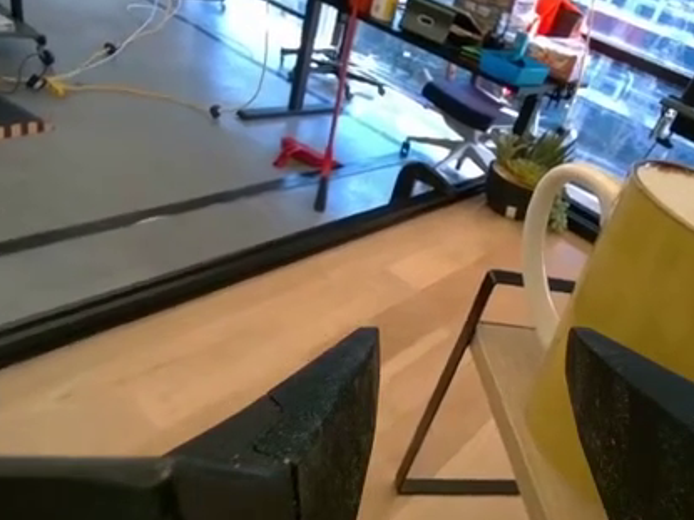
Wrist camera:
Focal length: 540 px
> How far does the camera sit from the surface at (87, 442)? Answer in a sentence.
The image puts the surface at (87, 442) at a depth of 34.4 cm.
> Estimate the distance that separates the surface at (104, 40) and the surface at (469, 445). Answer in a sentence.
Between the surface at (104, 40) and the surface at (469, 445), the distance is 364.5 cm.
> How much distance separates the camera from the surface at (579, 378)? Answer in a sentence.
The range from the camera to the surface at (579, 378) is 9.3 cm.
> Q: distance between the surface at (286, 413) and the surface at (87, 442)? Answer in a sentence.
A straight line from the surface at (286, 413) to the surface at (87, 442) would be 32.1 cm long.
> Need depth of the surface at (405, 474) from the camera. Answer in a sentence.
As far as I can tell, the surface at (405, 474) is 35.5 cm from the camera.
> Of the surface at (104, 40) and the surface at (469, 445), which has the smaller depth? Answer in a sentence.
Between the surface at (104, 40) and the surface at (469, 445), the one that comes first in depth is the surface at (469, 445).
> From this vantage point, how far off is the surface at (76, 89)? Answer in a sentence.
The surface at (76, 89) is at a depth of 275.5 cm.
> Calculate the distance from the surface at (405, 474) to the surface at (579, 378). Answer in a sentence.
The real-world distance between the surface at (405, 474) and the surface at (579, 378) is approximately 28.7 cm.
